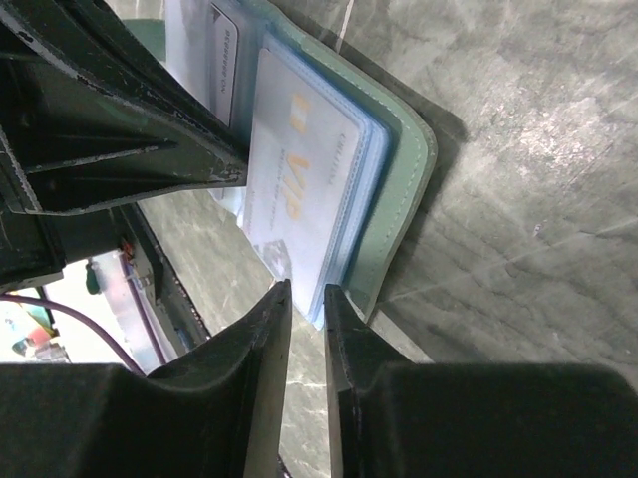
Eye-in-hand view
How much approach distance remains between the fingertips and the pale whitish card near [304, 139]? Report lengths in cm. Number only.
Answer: 3.1
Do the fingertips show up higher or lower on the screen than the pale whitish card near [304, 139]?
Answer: lower
